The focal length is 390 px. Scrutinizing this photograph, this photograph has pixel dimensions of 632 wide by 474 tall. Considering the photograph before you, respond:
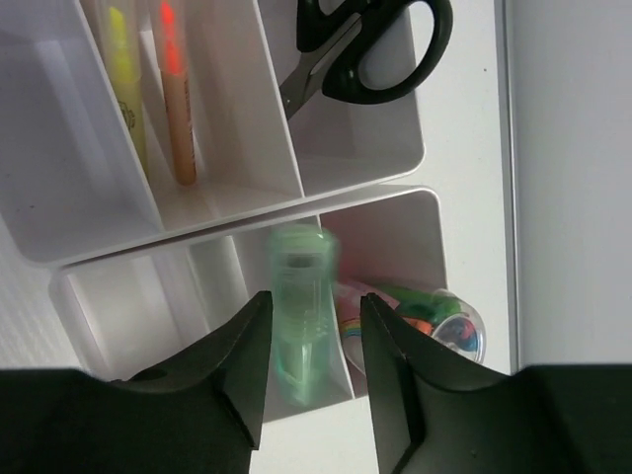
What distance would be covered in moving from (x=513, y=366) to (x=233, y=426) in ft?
1.719

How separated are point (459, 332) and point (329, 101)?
0.116 m

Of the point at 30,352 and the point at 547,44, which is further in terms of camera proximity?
the point at 547,44

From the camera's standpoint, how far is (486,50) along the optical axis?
1.205ft

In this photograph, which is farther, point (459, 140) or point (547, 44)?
point (547, 44)

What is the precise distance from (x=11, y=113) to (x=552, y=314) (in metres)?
0.571

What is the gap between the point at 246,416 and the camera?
8.9 cm

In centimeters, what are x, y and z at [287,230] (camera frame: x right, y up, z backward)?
(-1.5, 0.5, -16.9)

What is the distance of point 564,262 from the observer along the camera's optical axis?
465mm

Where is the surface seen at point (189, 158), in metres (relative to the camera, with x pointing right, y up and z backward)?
(-0.072, 0.045, -0.207)

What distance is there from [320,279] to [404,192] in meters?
0.051

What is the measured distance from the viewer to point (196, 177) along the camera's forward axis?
22.5cm

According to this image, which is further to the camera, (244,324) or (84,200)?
(84,200)

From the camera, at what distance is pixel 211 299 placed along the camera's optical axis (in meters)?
0.251

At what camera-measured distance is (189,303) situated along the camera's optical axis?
0.797ft

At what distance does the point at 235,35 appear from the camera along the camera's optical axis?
0.477 ft

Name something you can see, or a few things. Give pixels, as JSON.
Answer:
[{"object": "blurred green clip", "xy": [301, 316]}]

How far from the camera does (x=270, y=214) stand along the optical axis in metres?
0.155
